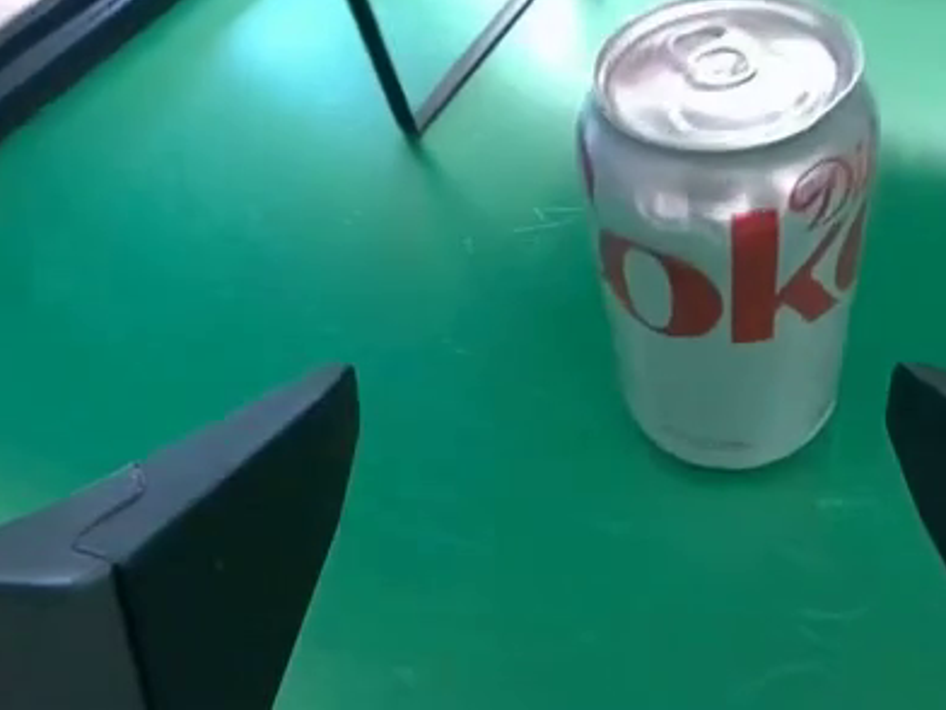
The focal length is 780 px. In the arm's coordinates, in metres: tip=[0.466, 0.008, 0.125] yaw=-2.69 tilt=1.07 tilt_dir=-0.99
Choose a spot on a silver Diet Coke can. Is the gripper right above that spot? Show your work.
Silver Diet Coke can: at (730, 225)
Where the gripper would land: (711, 640)
Offset right in the picture ≈ 0.018 m
Offset up in the picture ≈ 0.053 m
Picture right, in the arm's axes = (cos(yaw), sin(yaw)) = (cos(-2.69), sin(-2.69)) = (-0.900, -0.436)
Picture up, in the arm's axes = (-sin(yaw), cos(yaw)) = (0.436, -0.900)
Move = offset right × picture right + offset up × picture up = 0.018 × (-0.900, -0.436) + 0.053 × (0.436, -0.900) = (0.007, -0.056) m
Target = tip + move = (0.466, 0.008) + (0.007, -0.056) = (0.473, -0.048) m
Distance to move = √(0.007² + (-0.056)²) = 0.056 m
Lined up (within 0.02 m)? 0.056 ≥ 0.02, so no
